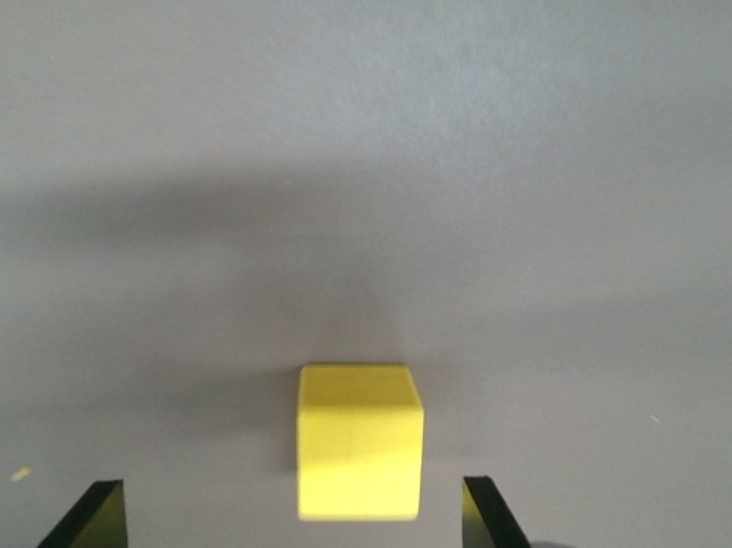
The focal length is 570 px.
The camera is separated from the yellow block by 0.227 metres.
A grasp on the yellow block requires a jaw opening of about 0.049 metres.
